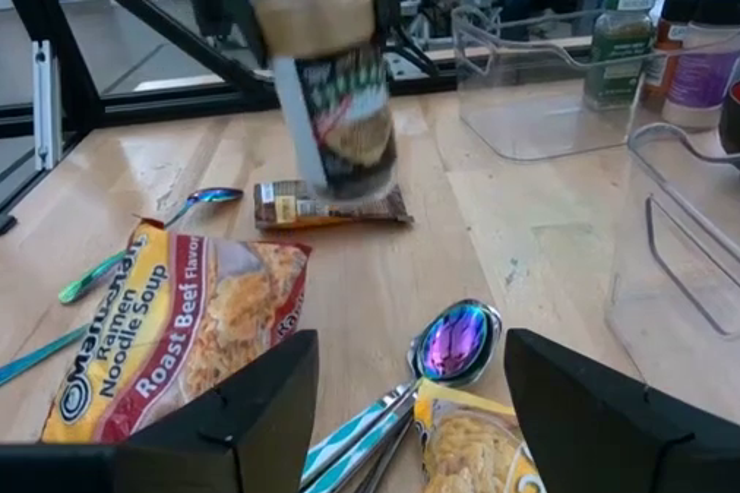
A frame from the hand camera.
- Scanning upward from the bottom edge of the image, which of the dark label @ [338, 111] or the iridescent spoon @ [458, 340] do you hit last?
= the dark label
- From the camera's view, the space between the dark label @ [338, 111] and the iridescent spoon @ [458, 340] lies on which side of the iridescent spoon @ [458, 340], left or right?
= left
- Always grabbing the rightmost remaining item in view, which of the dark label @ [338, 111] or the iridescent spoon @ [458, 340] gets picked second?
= the dark label
